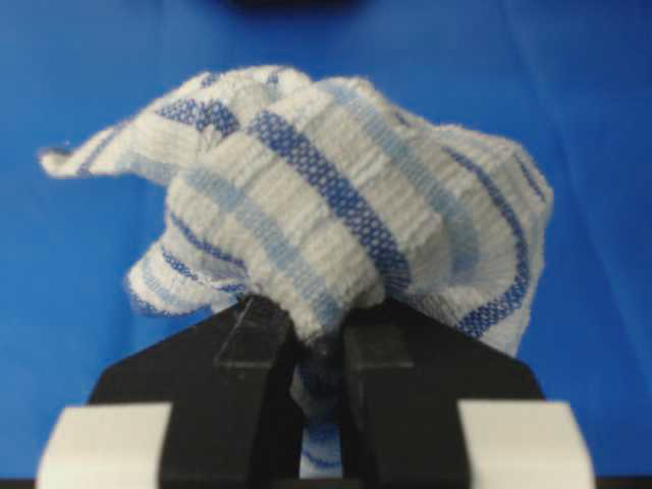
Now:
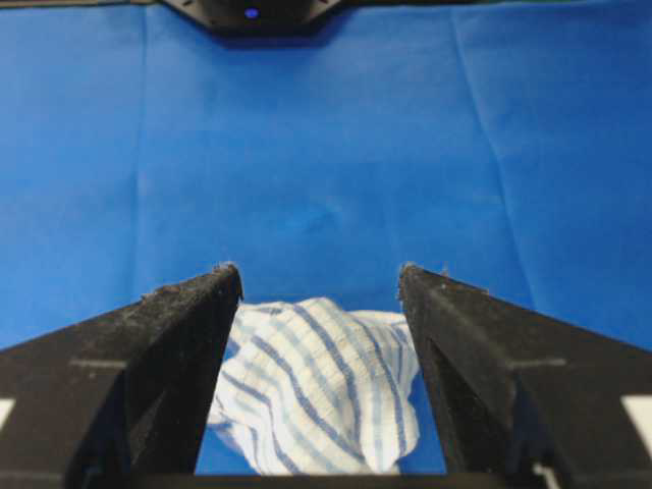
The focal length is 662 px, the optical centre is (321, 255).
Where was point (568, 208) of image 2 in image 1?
[647, 180]
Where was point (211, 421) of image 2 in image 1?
hidden
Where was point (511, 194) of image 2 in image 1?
[579, 165]
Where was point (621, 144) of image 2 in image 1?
out of view
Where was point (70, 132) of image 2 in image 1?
[76, 104]
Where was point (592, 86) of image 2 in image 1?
out of view
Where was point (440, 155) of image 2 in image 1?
[494, 122]
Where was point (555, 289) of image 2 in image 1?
[637, 274]
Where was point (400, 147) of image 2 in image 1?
[448, 114]
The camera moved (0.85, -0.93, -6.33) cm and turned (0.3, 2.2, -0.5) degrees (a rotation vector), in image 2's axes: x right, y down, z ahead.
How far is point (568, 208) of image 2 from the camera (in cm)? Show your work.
Match in image 1: (647, 180)
Lens distortion: small
With the camera's turn undone = (647, 180) rotated by (-0.3, -2.2, 0.5) degrees = (616, 188)
Shift in x = 616 - 568 = 48 px
Pixels from centre = 616 - 321 = 295 px
Depth = (focal length * move right - pixels from centre * move ahead) / shift = (662 * 0.85 - 295 * (-6.33)) / 48 = (562.7 - (-1867.35)) / 48 = 2430.05 / 48 = 50.6 cm
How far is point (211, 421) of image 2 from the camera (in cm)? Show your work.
Match in image 1: hidden, so can't triangulate
Depth by eye ~ 39.1 cm
